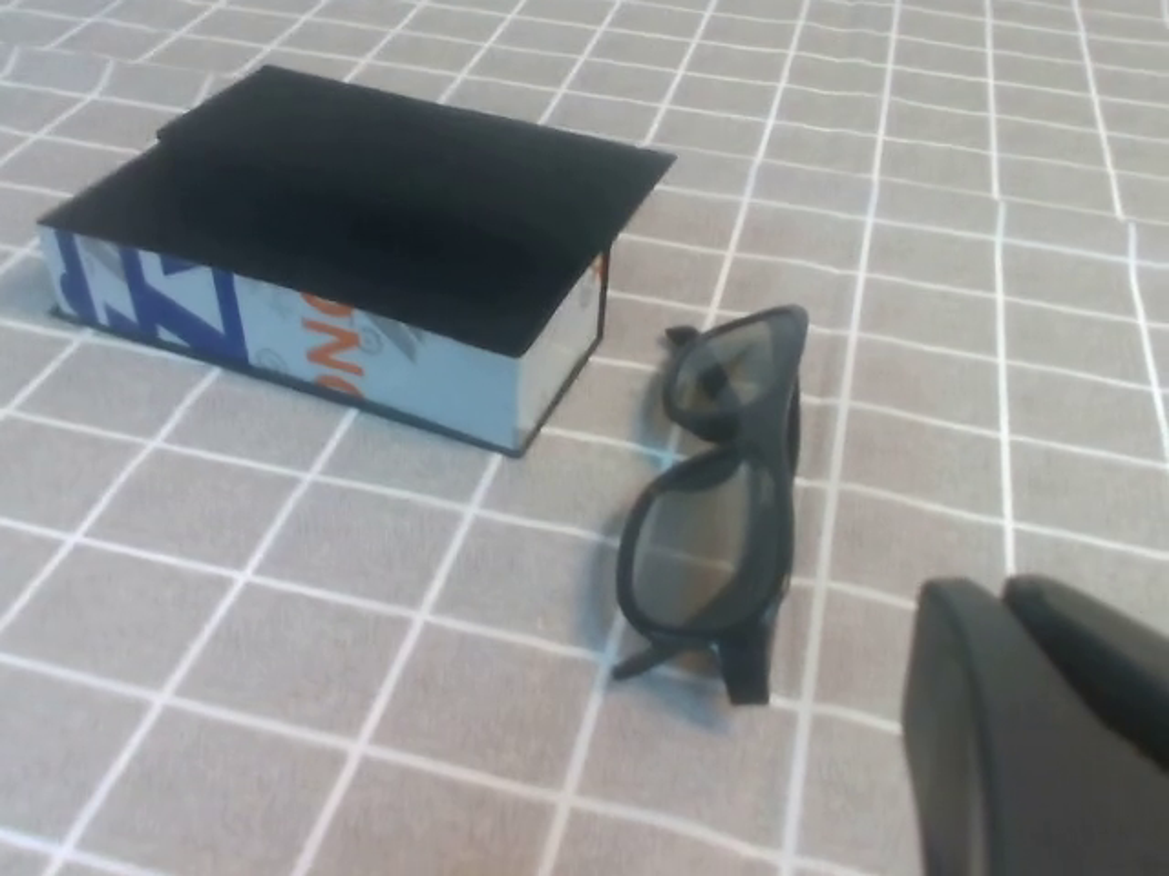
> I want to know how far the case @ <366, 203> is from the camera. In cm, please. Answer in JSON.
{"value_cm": 36.3}
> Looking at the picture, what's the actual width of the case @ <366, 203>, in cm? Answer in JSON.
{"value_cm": 17.0}
